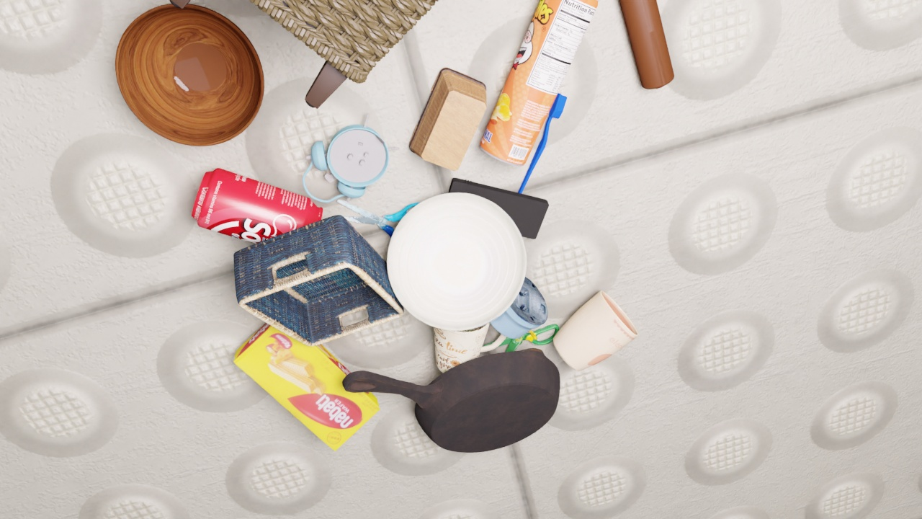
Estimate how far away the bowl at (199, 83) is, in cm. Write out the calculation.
Edge pixels: (116, 77), (264, 77)
Physical span ≈ 16.1 cm
Span in pixels = 264 - 116 = 148 px
Focal length ≈ 660 px
Depth = focal length × physical span / span in pixels = 660 × 16.1 / 148 = 71.8 cm
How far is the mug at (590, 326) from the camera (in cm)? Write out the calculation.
Edge pixels: (560, 357), (623, 310)
Physical span ≈ 11.7 cm
Span in pixels = √((623 - 560)² + (357 - 310)²) = 79 px
Depth = focal length × physical span / span in pixels = 660 × 11.7 / 79 = 97.7 cm
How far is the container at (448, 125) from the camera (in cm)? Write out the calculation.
Edge pixels: (468, 76), (431, 163)
Physical span ≈ 11.4 cm
Span in pixels = √((468 - 431)² + (163 - 76)²) = 95 px
Depth = focal length × physical span / span in pixels = 660 × 11.4 / 95 = 79.2 cm
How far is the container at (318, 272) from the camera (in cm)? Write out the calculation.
Edge pixels: (241, 307), (381, 258)
Physical span ≈ 18.4 cm
Span in pixels = √((381 - 241)² + (307 - 258)²) = 148 px
Depth = focal length × physical span / span in pixels = 660 × 18.4 / 148 = 82.1 cm
